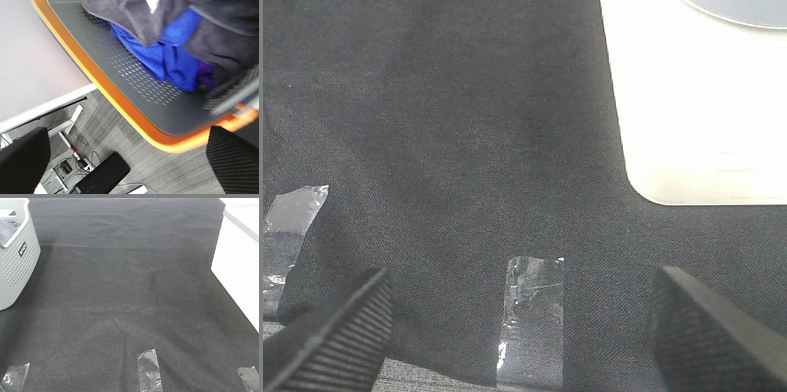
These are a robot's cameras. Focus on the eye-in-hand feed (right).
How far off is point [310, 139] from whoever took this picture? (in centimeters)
41.0 centimeters
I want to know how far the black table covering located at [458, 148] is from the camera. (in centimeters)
40.3 centimeters
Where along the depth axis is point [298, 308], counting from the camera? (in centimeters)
32.7 centimeters
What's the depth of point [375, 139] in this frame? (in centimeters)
40.9 centimeters
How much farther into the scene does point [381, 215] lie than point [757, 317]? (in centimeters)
4.9 centimeters
